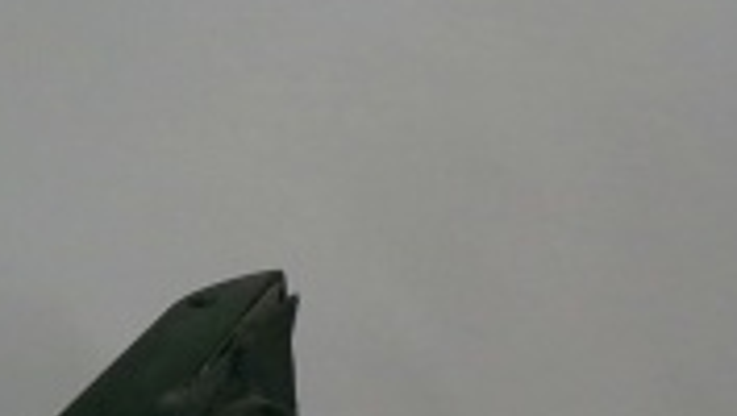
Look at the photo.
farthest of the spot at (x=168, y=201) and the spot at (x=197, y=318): the spot at (x=168, y=201)
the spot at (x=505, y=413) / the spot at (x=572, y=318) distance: 2.8 cm
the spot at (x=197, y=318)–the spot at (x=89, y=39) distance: 16.8 cm
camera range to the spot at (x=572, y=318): 20.7 cm
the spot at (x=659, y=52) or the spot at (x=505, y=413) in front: the spot at (x=505, y=413)
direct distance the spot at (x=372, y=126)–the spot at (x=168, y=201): 5.1 cm
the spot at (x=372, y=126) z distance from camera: 22.9 cm
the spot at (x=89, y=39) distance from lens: 24.2 cm
